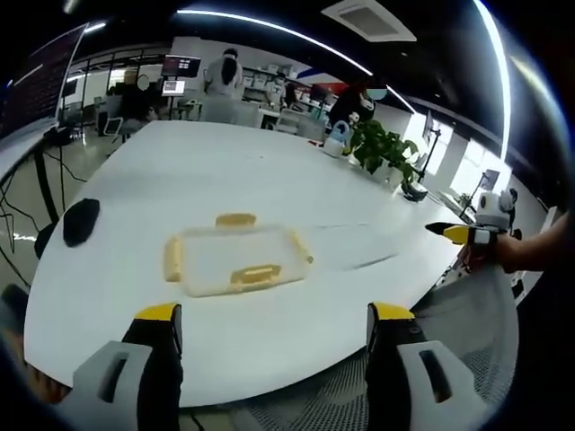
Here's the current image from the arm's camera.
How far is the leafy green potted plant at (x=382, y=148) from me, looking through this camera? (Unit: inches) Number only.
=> 28.6
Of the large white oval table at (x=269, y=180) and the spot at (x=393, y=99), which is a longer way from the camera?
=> spot at (x=393, y=99)
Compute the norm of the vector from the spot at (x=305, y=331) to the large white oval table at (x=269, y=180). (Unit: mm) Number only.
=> 381
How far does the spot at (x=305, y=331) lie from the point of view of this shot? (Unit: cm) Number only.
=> 18.7
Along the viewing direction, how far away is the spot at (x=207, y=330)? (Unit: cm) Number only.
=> 15.7
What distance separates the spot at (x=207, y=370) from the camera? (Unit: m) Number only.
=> 0.122
